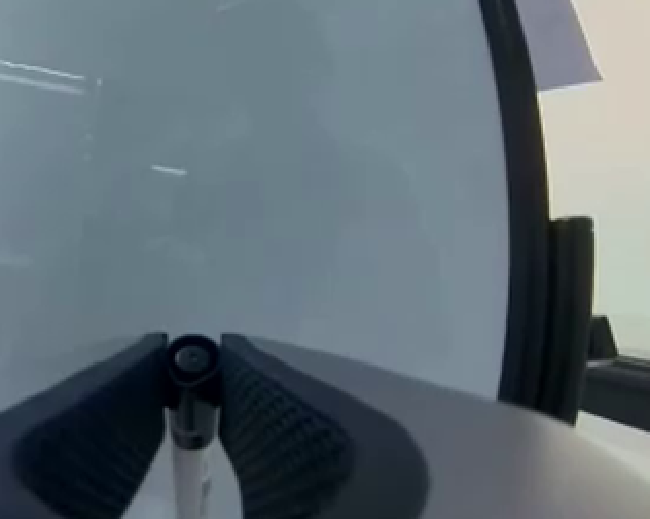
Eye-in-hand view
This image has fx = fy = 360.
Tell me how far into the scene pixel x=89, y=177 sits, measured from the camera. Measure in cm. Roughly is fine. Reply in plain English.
The camera is 24 centimeters from pixel x=89, y=177.
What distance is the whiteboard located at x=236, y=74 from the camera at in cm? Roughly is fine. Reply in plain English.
The depth is 21 centimeters.
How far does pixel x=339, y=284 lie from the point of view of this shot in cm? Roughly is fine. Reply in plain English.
It's about 21 centimeters away.
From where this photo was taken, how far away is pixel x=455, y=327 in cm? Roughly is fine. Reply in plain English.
The camera is 20 centimeters from pixel x=455, y=327.
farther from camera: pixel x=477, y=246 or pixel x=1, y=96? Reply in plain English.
Pixel x=1, y=96 is the farther one.
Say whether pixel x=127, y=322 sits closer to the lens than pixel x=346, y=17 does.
No.
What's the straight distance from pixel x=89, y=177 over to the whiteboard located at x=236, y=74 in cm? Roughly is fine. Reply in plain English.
Roughly 15 centimeters in a straight line.
